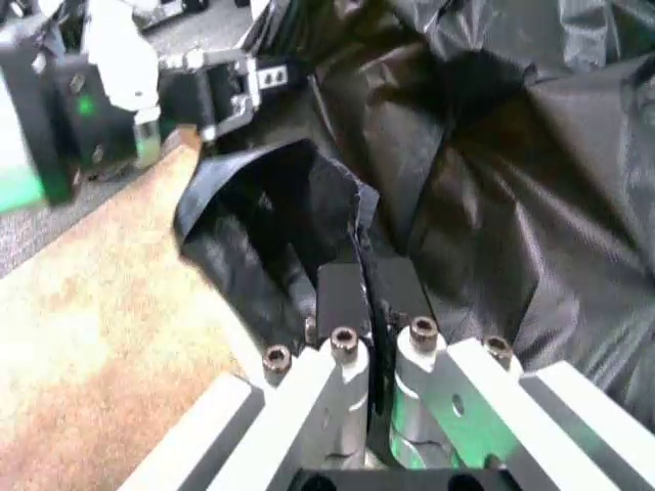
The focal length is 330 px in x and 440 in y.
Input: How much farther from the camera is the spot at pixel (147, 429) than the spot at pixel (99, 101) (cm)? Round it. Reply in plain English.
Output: Something like 32cm.
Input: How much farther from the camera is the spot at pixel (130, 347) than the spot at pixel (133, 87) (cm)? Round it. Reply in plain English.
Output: Something like 38cm.
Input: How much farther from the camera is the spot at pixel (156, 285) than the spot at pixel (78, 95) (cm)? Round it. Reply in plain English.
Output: Something like 45cm.
